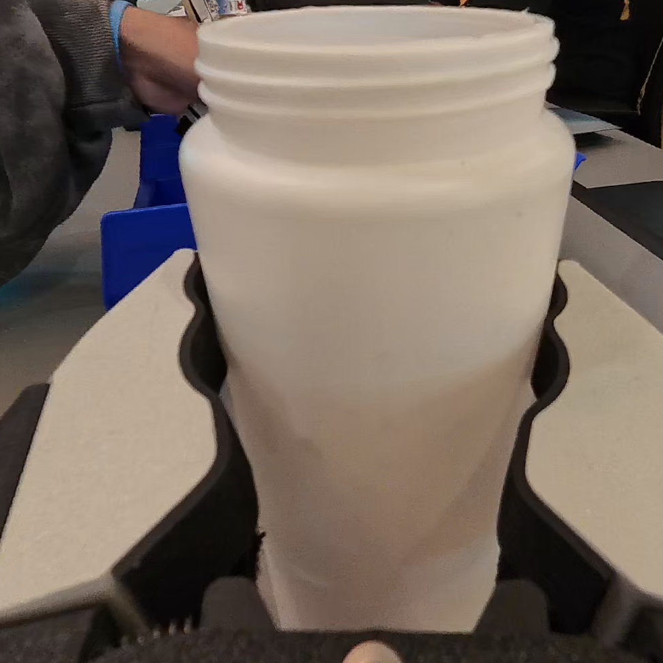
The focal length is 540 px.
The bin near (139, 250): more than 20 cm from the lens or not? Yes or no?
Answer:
yes
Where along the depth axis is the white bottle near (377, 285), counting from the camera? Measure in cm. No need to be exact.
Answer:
8 cm
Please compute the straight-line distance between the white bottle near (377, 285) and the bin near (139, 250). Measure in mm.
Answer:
249 mm
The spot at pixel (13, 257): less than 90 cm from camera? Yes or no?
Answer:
yes
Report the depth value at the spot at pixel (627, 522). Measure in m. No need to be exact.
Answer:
0.07 m
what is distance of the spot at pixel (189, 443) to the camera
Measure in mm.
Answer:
79 mm
